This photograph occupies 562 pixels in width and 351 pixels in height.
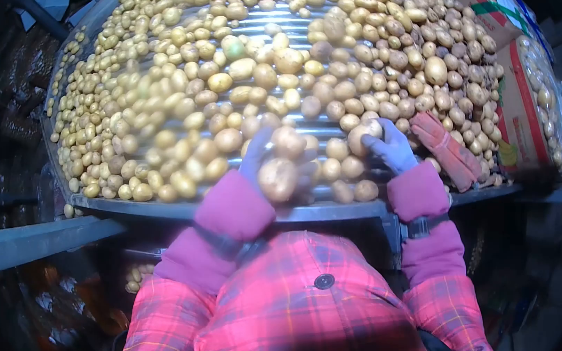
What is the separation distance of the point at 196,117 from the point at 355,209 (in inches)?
14.28

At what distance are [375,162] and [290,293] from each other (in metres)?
0.338

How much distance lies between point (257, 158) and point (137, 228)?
516mm

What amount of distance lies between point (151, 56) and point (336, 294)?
655 millimetres

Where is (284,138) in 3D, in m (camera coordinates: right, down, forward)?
(0.004, -0.051, 0.292)

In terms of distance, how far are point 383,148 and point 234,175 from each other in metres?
0.237

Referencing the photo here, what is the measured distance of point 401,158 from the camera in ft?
1.002

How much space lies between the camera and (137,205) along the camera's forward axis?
380mm

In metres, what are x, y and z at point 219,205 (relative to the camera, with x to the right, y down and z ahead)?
(-0.082, 0.040, 0.278)

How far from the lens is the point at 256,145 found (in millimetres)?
303

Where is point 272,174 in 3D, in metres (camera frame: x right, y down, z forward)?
(-0.012, -0.001, 0.285)

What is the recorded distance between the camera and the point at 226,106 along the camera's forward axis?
418 mm

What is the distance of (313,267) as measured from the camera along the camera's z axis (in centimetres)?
20.6

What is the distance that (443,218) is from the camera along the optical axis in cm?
25.9

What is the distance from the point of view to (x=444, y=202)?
10.43 inches

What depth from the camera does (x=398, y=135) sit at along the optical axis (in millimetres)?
323

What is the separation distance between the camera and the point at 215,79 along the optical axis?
401 mm
